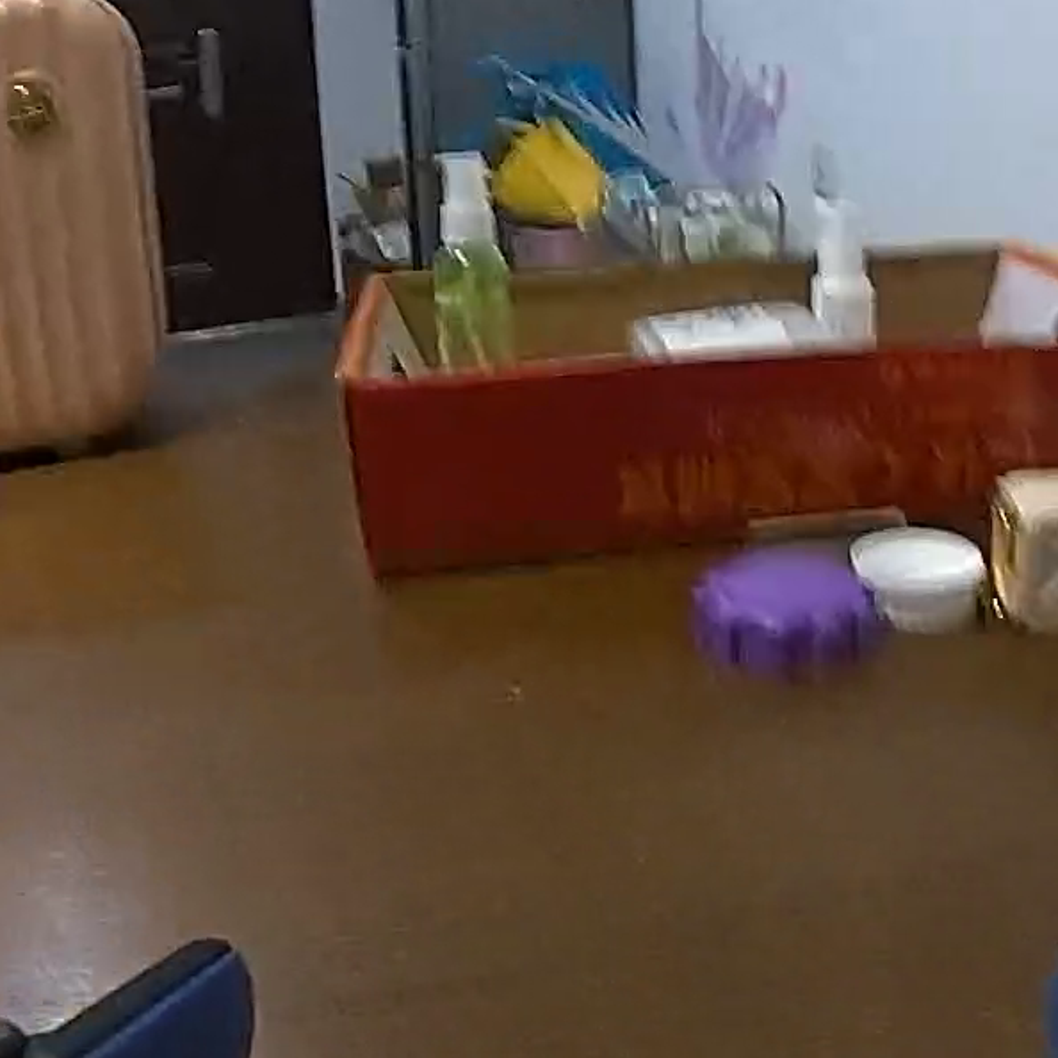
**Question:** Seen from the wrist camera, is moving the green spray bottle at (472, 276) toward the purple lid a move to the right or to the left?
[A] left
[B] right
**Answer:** [B] right

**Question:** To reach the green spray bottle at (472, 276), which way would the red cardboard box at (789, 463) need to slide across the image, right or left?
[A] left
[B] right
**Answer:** [A] left

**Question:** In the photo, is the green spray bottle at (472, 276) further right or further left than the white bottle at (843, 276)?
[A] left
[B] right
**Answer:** [A] left

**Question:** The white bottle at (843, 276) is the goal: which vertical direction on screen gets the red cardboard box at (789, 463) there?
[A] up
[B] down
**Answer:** [A] up

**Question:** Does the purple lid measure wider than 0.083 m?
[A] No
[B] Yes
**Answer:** [A] No

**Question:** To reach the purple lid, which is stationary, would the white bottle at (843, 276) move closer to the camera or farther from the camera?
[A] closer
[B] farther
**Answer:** [A] closer

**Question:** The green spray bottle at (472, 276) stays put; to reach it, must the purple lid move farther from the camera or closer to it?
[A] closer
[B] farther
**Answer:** [B] farther

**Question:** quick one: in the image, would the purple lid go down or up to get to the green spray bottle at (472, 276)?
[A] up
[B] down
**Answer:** [A] up

